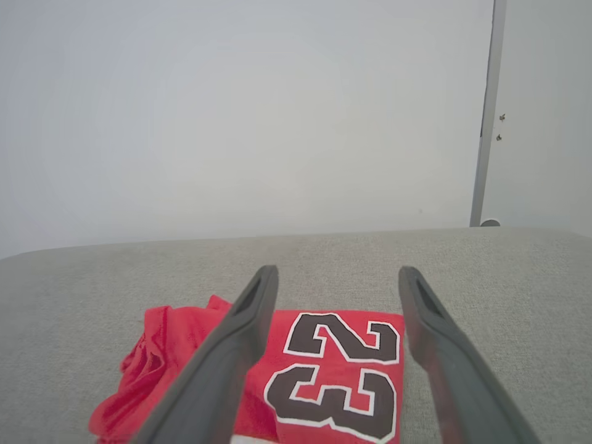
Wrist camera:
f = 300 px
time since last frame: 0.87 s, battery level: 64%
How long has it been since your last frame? It has been 0.87 s since my last frame.
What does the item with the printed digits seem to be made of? It seems to be made of soft fabric.
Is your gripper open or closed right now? My gripper is open, with a gap between its two fingers.
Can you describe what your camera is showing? A red piece of fabric with a black and white 23 on it lies on a grey surface in front of a plain pale wall, with two dark gripper fingers reaching into view.
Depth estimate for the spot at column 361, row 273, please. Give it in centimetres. It's roughly 34.4 cm from the lens.
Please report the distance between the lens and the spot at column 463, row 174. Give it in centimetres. It's roughly 54.6 cm from the lens.
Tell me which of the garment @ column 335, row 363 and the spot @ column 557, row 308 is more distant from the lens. That's the spot @ column 557, row 308.
